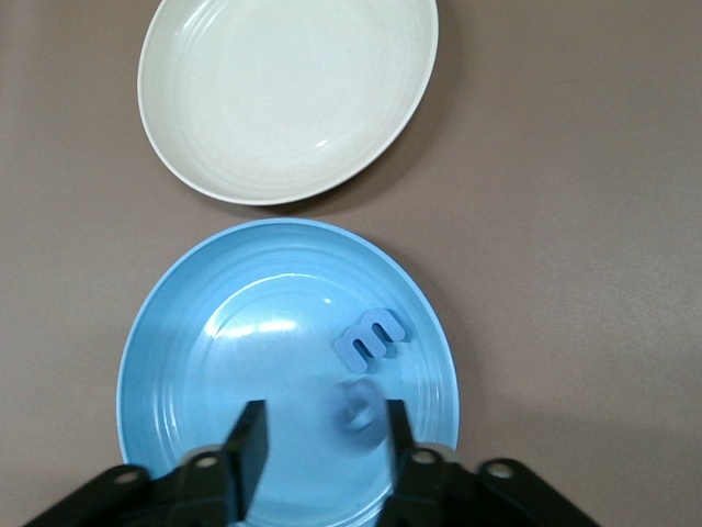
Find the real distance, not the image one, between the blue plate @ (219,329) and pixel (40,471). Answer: 16.5 cm
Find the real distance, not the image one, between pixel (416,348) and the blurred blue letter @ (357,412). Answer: 4.8 cm
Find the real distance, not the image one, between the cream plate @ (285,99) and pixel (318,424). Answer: 20.1 cm
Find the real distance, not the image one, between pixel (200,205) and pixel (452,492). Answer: 23.8 cm
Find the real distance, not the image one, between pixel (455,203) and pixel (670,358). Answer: 13.2 cm
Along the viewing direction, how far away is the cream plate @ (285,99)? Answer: 27.4 cm
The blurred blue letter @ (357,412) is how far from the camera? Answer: 23.1 cm
